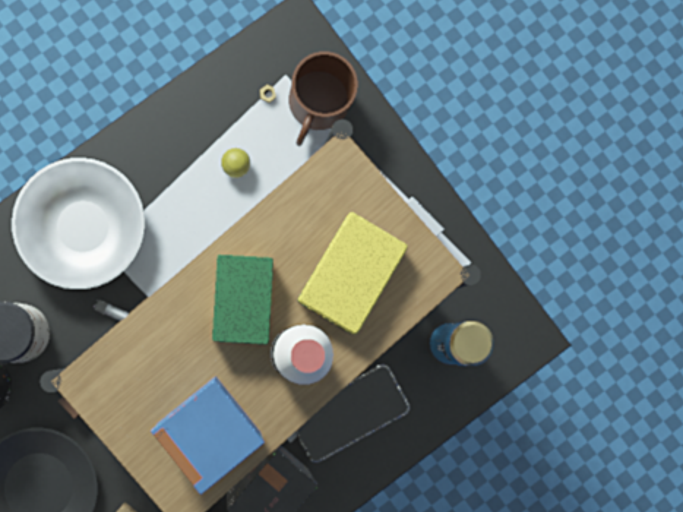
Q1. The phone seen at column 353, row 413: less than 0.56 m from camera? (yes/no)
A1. no

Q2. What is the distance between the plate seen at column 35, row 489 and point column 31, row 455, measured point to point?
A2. It comes to 0.04 m.

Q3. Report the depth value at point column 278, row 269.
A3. About 1.09 m.

